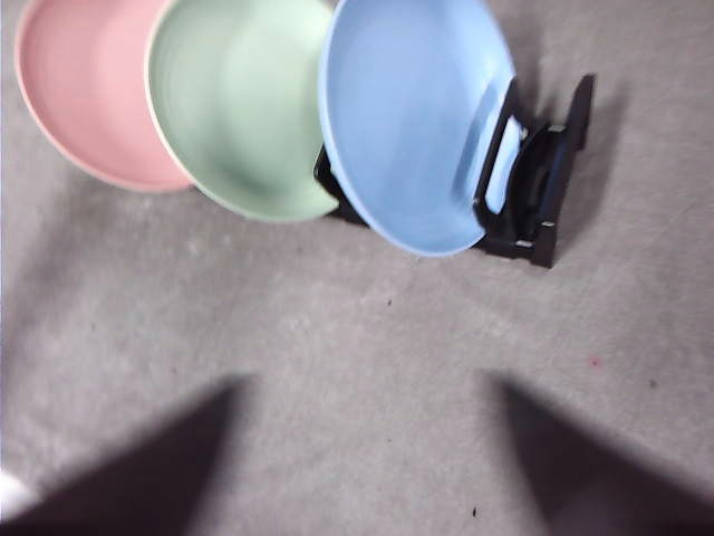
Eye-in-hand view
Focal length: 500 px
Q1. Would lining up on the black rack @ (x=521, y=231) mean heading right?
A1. yep

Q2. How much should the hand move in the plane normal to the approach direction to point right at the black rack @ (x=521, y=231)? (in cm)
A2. 11.9cm to the right / 4.3cm down

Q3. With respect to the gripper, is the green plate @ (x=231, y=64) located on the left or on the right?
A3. left

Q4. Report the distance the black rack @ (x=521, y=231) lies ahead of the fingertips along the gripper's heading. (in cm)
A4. 26.5cm

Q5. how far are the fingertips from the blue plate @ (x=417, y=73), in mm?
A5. 293mm

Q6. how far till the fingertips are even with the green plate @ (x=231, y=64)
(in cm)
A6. 33.5cm

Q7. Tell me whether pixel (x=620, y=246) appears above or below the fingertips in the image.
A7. above

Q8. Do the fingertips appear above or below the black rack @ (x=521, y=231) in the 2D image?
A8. below

